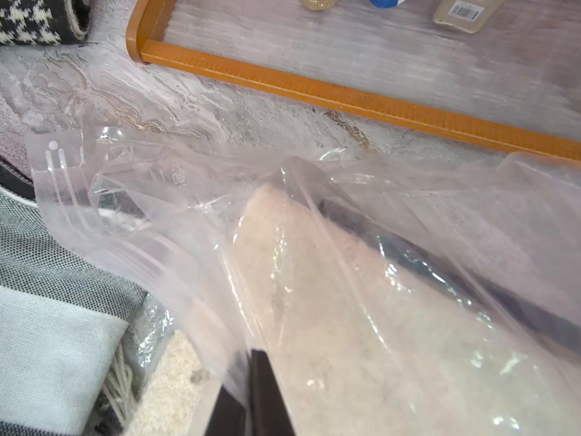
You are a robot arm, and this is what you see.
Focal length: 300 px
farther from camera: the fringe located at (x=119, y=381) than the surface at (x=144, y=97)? nope
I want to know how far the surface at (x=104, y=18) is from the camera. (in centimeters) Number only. 29.5
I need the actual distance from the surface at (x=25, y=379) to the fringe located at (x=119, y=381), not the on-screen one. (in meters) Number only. 0.064
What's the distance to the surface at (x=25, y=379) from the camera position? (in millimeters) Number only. 194
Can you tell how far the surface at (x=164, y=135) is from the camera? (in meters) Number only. 0.274
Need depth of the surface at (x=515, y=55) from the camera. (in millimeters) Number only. 310
